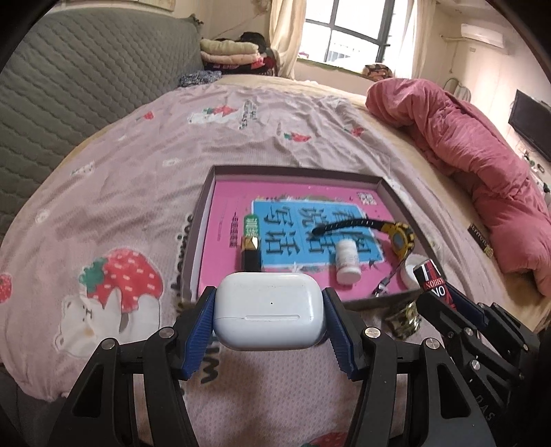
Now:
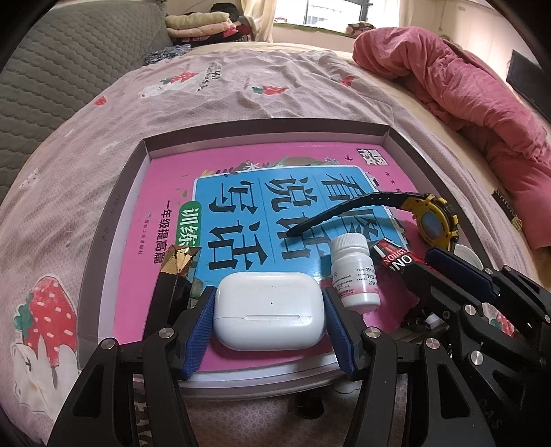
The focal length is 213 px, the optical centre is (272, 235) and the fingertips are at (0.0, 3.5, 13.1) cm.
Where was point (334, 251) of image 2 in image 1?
[337, 249]
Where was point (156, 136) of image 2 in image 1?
[221, 165]
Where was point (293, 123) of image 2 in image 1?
[315, 172]
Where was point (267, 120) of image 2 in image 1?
[298, 168]
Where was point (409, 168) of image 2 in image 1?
[391, 207]
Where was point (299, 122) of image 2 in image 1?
[320, 171]
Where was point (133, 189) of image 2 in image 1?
[208, 201]
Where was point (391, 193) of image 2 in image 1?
[374, 220]
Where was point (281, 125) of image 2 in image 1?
[307, 172]
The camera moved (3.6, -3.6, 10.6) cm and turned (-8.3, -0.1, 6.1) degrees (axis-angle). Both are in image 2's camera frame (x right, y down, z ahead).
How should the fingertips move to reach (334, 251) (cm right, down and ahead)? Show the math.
Same point in image 1: (337, 249)
Lens distortion: small
Without the rotation = (337, 249) rotated by (8.3, 0.1, -6.1) degrees = (337, 211)
Disparity in y = 211 - 251 = -40 px
Pixels from centre = 211 - 235 = -24 px
Depth = (focal length · move down - pixels from centre · move ahead) / disparity = (213 · (-3.6) - (-24) · 10.6) / (-40) = (-766.8 - (-254.4)) / (-40) = -512.4 / (-40) = 12.8 cm
Right of the camera = (x - centre x) · depth / focal length = (334 - 272) · 12.8 / 213 = 3.7 cm
Down from the camera = (y - centre y) · depth / focal length = (251 - 235) · 12.8 / 213 = 1.0 cm
Offset = (right, down, depth) - fingertips = (3.7, 1.0, 12.8) - (0.0, 3.5, 13.1) = (3.7, -2.5, -0.3) cm
Between the fingers? no
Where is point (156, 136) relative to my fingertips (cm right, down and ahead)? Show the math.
Same point in image 1: (221, 165)
Lens distortion: too large to triangulate
Depth by eye ≈ 18.7 cm
Right of the camera ≈ -12.5 cm
Down from the camera ≈ -10.7 cm
Offset = (right, down, depth) - fingertips = (-12.5, -10.7, 18.7) - (0.0, 3.5, 13.1) = (-12.5, -14.2, 5.6) cm
Between the fingers? no
